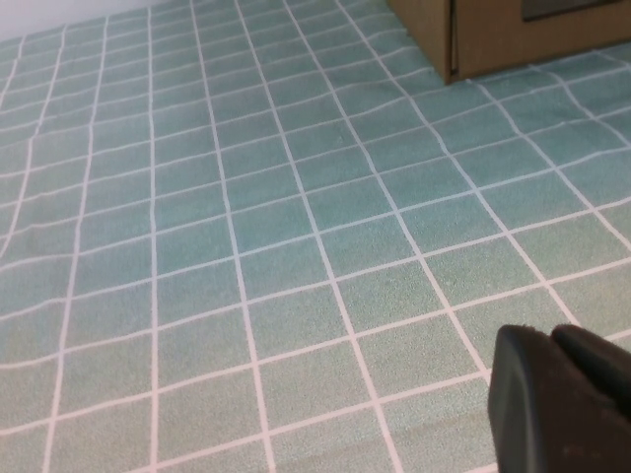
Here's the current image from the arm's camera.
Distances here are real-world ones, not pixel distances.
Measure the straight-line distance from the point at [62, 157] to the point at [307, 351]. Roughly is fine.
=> 23cm.
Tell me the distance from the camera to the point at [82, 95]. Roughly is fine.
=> 45cm.
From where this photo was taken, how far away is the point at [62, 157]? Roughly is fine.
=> 38cm.
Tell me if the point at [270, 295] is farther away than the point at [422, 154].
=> No.
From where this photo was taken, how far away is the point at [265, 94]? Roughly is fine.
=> 40cm.
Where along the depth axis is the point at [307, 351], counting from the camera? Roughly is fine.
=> 24cm.
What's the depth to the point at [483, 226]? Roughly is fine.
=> 27cm.
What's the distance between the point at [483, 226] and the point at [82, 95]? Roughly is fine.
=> 32cm.
